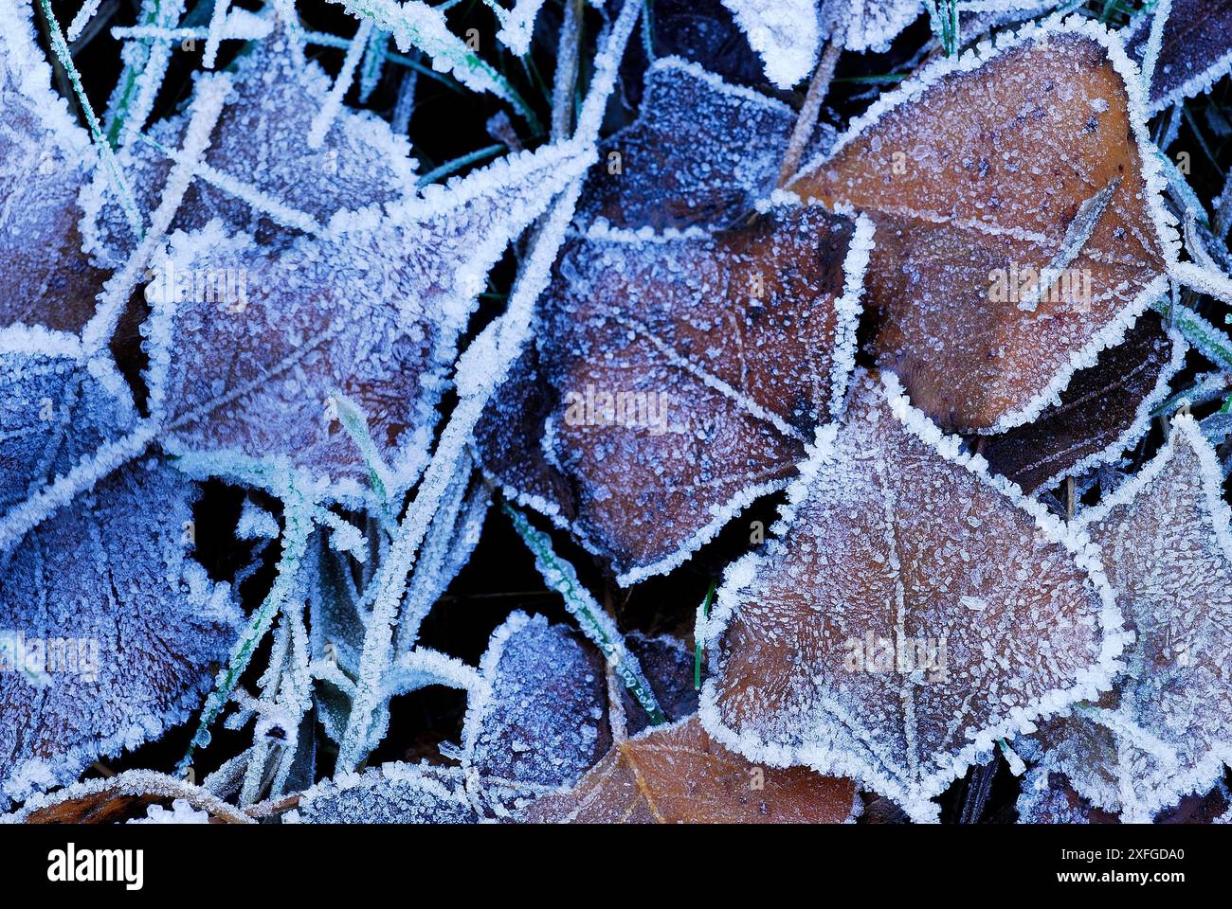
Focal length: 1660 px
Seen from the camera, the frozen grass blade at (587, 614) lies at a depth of 22 centimeters.
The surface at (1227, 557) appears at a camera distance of 20 centimeters.
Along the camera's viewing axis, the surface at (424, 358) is 21 centimeters out.
